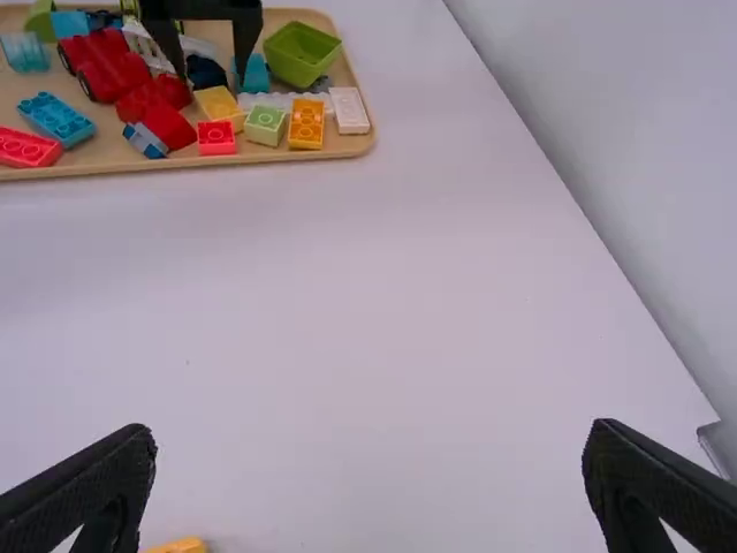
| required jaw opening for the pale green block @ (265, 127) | 3.7 cm |
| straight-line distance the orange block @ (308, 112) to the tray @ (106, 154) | 19.0 cm |
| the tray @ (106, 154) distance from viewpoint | 40.4 cm |
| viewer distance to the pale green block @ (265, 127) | 42.8 cm |
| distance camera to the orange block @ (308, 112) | 45.0 cm |
